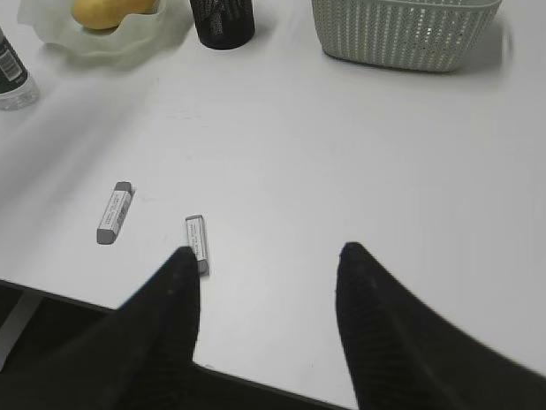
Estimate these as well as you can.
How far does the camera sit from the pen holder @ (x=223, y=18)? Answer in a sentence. From the viewpoint of this photo, the pen holder @ (x=223, y=18) is 0.516 meters away.
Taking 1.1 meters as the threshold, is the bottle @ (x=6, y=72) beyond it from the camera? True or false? False.
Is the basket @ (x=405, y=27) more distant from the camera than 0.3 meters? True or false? True.
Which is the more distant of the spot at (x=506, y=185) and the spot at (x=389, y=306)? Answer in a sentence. Of the two, the spot at (x=506, y=185) and the spot at (x=389, y=306), the farther is the spot at (x=506, y=185).
